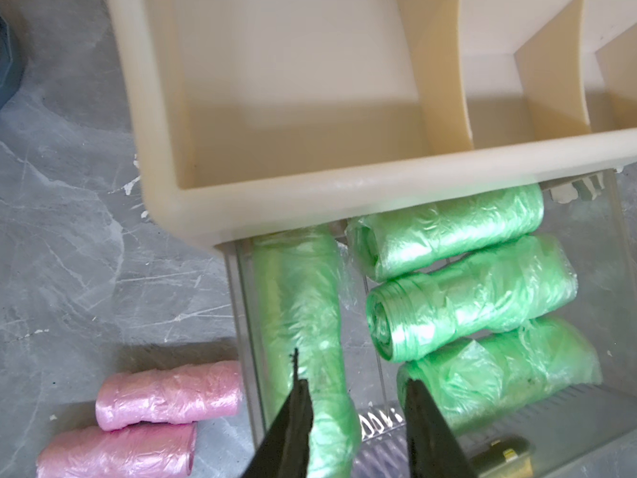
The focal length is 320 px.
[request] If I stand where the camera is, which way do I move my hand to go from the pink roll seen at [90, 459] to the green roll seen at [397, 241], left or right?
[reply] right
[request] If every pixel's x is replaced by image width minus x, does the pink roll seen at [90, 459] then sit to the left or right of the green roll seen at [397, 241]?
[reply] right
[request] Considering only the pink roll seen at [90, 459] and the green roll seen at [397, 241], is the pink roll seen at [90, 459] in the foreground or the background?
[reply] the background
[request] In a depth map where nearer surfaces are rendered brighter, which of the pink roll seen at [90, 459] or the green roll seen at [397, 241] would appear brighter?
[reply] the green roll
